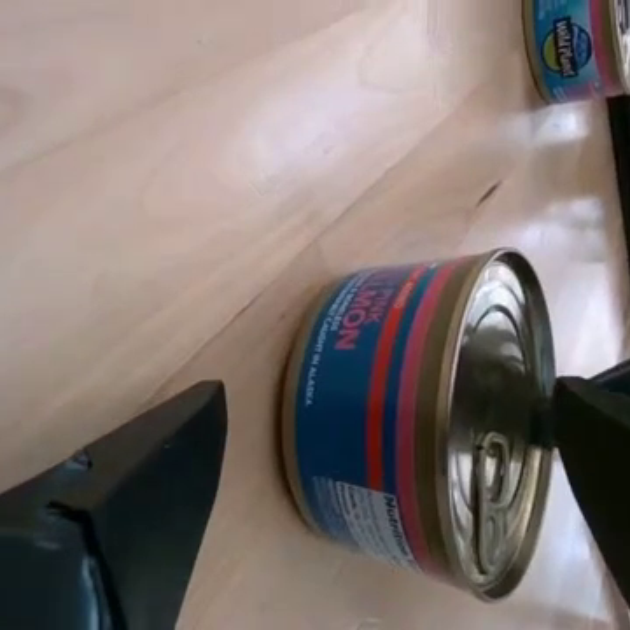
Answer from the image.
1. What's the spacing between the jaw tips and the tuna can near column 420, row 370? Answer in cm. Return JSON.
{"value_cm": 1.6}
